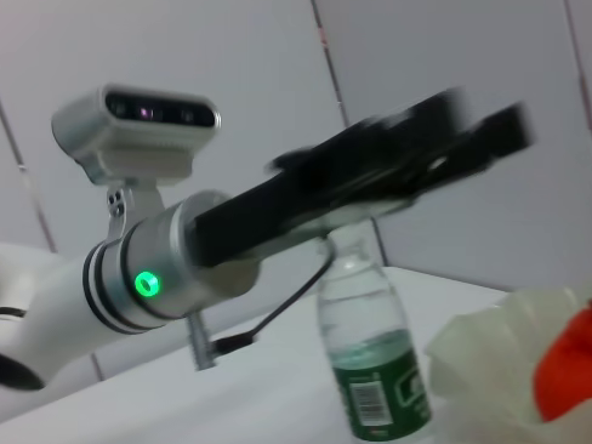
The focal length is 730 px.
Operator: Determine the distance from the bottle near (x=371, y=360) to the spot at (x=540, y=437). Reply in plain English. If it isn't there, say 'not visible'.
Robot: The estimated distance from the spot at (x=540, y=437) to the bottle near (x=371, y=360) is 11.0 centimetres.
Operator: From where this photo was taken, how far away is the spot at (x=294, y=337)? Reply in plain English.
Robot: In camera coordinates, the spot at (x=294, y=337) has a depth of 83.0 centimetres.
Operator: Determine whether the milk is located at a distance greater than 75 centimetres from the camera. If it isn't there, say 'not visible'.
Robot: not visible
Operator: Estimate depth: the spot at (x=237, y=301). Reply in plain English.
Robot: Along the camera's viewing axis, the spot at (x=237, y=301) is 94.8 centimetres out.
